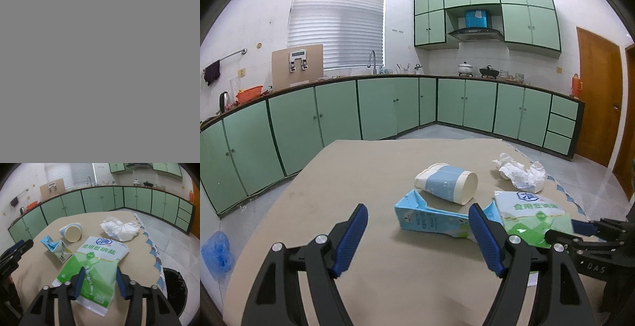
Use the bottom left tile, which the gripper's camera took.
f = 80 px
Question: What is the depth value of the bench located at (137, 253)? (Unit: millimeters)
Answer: The depth is 157 mm.

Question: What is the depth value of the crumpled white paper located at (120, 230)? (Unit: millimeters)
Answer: The depth is 190 mm.

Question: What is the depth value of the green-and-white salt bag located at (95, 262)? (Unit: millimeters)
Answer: The depth is 121 mm.

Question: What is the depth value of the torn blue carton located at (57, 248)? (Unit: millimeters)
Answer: The depth is 145 mm.

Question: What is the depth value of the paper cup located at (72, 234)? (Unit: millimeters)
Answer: The depth is 212 mm.

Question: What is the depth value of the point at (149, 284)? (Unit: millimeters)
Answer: The depth is 102 mm.

